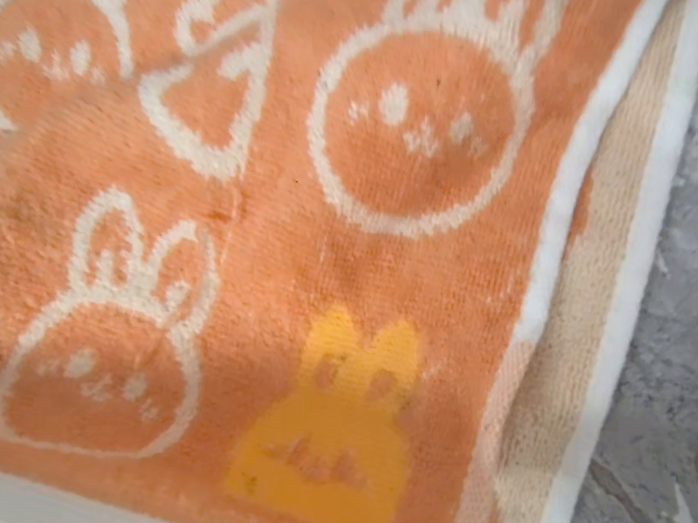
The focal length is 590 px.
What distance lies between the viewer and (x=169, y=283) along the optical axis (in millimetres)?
162

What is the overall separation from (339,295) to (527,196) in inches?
2.00

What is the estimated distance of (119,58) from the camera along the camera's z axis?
0.174 m

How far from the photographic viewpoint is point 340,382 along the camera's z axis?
0.146 meters

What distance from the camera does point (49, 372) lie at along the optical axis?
0.558 ft

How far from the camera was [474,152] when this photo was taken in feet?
0.456

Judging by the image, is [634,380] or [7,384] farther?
[7,384]

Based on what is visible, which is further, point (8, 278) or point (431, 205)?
point (8, 278)

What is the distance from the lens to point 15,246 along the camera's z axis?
0.174 m

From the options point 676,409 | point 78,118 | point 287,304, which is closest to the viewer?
point 676,409

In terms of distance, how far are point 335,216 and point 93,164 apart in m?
0.069

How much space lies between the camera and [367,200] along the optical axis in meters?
0.146

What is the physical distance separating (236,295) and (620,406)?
0.322 feet

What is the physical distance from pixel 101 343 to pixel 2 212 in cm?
4.4

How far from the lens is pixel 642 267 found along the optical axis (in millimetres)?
126

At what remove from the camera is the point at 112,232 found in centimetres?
16.8

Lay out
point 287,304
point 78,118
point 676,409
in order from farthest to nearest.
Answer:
point 78,118
point 287,304
point 676,409

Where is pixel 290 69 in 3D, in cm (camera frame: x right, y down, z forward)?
(-1.3, -4.3, 15.3)

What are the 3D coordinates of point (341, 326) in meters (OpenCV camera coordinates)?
(-0.001, 0.016, 0.147)

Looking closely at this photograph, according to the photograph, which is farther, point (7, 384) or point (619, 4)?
point (7, 384)

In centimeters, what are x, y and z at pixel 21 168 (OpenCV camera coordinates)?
(-8.7, -2.2, 17.5)

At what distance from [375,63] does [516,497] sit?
103 millimetres
